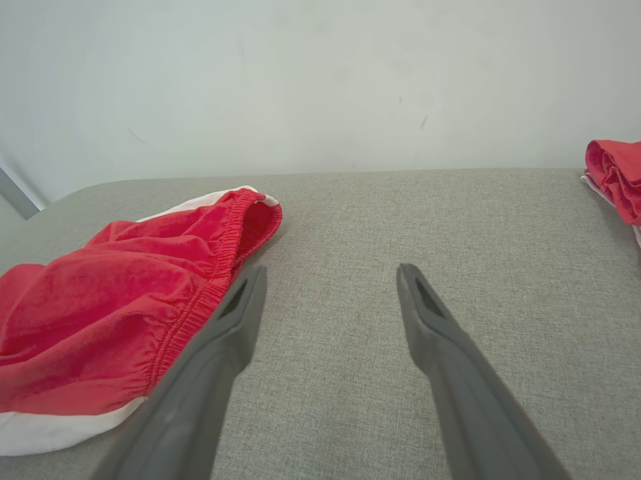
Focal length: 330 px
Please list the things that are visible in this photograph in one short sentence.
The photograph shows two pieces of red and white fabric on a grey surface, two grey gripper fingers, and a pale wall.

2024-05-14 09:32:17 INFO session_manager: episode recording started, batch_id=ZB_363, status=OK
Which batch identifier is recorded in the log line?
ZB_363

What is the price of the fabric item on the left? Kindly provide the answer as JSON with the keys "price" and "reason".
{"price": null, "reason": "The price cannot be determined from the photograph."}

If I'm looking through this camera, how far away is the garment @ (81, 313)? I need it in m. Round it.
0.22

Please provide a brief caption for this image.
Gripper above a grey surface with red fabric

